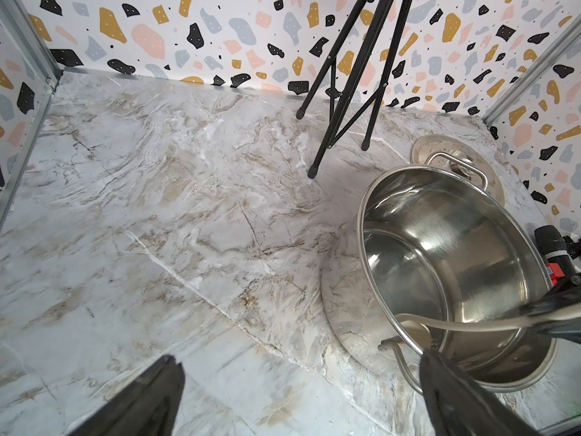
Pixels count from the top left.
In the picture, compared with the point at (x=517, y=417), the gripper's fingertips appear higher.
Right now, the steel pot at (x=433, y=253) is 44.0 centimeters from the gripper tips.
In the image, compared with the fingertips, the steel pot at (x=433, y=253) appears higher.
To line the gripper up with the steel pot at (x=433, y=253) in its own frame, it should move 24.8 centimeters to the right and 16.1 centimeters down.
